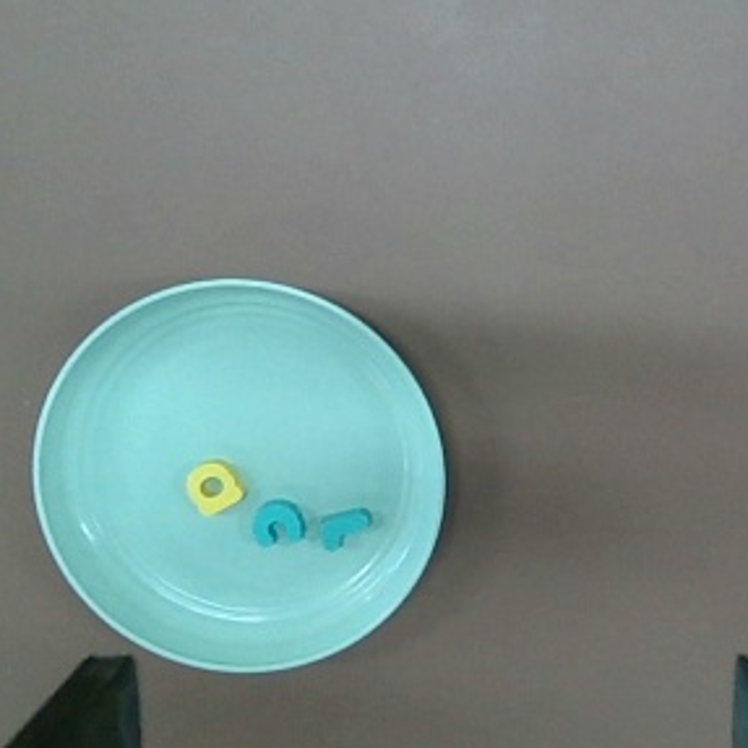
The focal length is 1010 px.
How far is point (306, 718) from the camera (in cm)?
53.4
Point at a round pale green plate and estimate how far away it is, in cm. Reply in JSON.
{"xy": [254, 376], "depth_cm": 50.1}
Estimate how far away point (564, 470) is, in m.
0.517
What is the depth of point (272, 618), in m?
0.513
